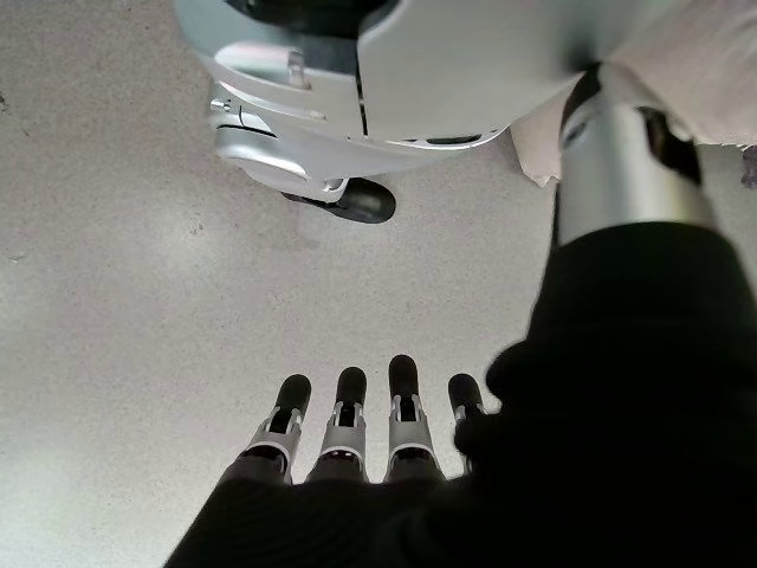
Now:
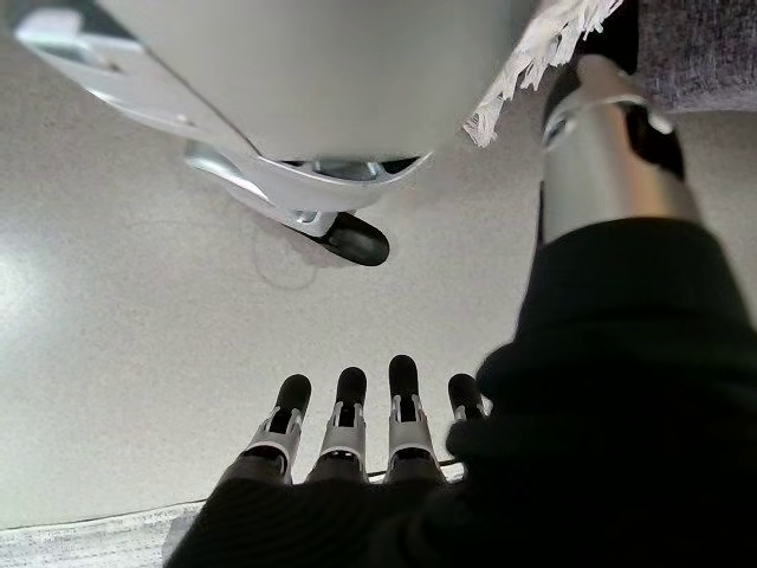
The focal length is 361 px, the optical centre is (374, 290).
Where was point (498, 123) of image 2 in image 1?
hidden
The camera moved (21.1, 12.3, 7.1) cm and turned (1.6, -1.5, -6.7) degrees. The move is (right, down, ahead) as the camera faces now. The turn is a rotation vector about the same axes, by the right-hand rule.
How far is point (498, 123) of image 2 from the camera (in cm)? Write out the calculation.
Same point in image 1: hidden, so can't triangulate
Depth: about 56.8 cm
